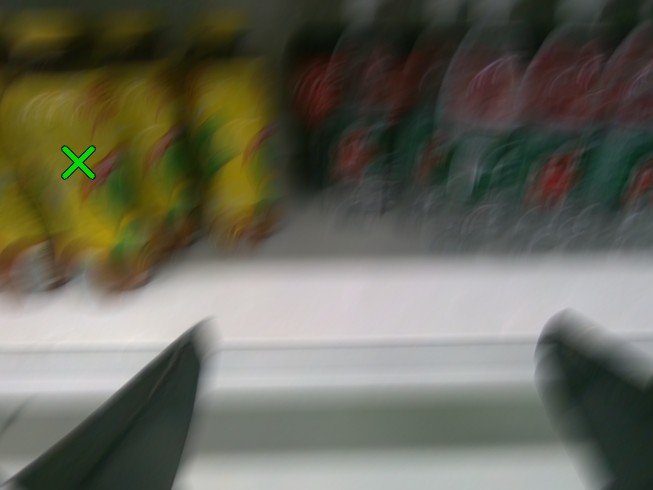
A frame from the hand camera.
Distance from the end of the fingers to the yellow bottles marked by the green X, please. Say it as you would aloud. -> Twenty-seven centimetres.
